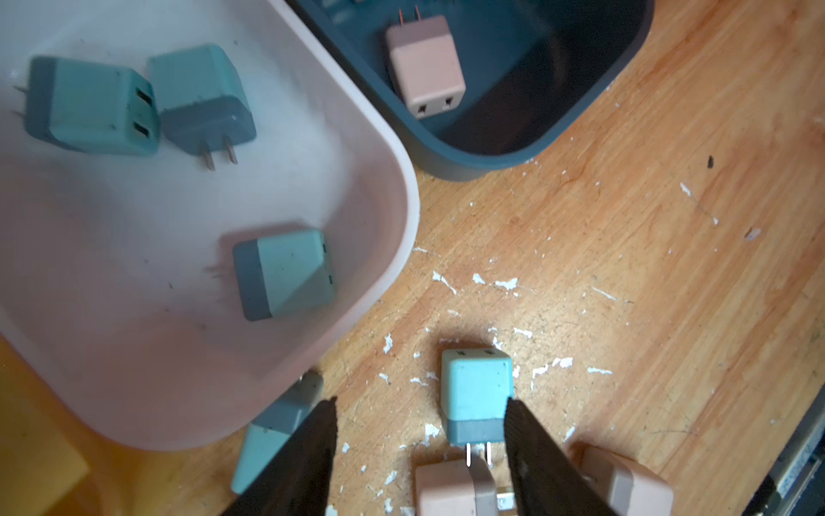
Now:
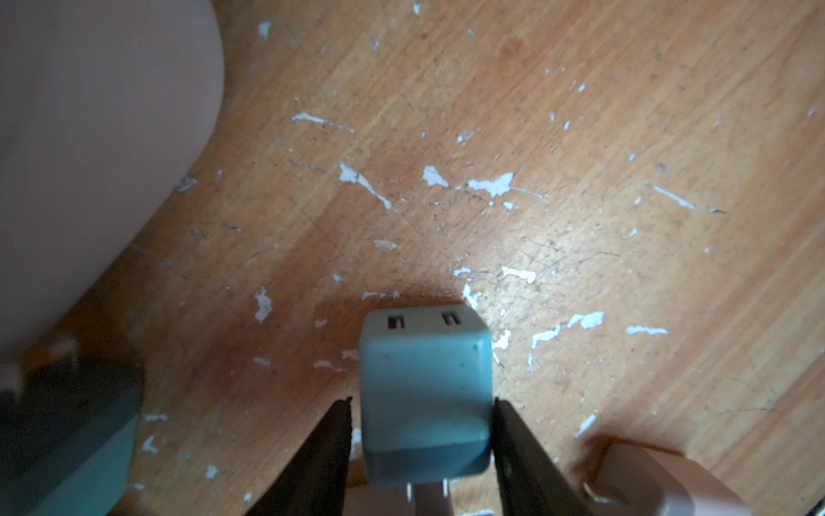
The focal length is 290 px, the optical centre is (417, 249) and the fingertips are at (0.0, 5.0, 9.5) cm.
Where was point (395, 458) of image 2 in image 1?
[464, 424]
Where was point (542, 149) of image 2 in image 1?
[531, 266]
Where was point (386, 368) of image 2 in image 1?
[460, 373]
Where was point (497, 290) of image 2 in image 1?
[511, 341]
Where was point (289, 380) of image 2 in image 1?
[396, 389]
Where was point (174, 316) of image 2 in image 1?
[343, 346]
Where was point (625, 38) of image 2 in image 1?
[568, 216]
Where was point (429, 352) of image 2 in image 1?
[481, 365]
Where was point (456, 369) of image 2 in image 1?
[495, 375]
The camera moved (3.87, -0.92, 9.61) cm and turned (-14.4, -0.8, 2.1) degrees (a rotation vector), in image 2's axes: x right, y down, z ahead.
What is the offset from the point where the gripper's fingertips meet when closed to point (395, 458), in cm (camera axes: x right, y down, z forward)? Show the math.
Match in image 1: (464, 424)
Lens distortion: small
With the camera's turn undone = (464, 424) rotated by (14.4, 0.8, -2.1) degrees = (467, 335)
Disparity in y = 335 − 458 = -123 px
Pixels from centre = 335 − 249 = 86 px
Depth = (focal length × move down − pixels from centre × move ahead) ÷ disparity = (290 × (-0.92) − 86 × 9.61) ÷ (-123) = (-266.8 − 826.46) ÷ (-123) = -1093.26 ÷ (-123) = 8.9 cm
Right of the camera ≈ -0.7 cm
Down from the camera ≈ 6.0 cm
Offset = (right, down, depth) − fingertips = (-0.7, 6.0, 8.9) − (0.0, 5.0, 9.5) = (-0.7, 1.0, -0.6) cm
Would the fingertips close on that exact spot? yes
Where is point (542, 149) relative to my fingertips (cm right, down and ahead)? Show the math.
Match in image 1: (531, 266)
Lens distortion: small, but non-square pixels can throw off triangulation
Depth by eye ≈ 10.3 cm
Right of the camera ≈ 4.4 cm
Down from the camera ≈ -3.3 cm
Offset = (right, down, depth) − fingertips = (4.4, -3.3, 10.3) − (0.0, 5.0, 9.5) = (4.4, -8.3, 0.8) cm
Would the fingertips close on that exact spot? no
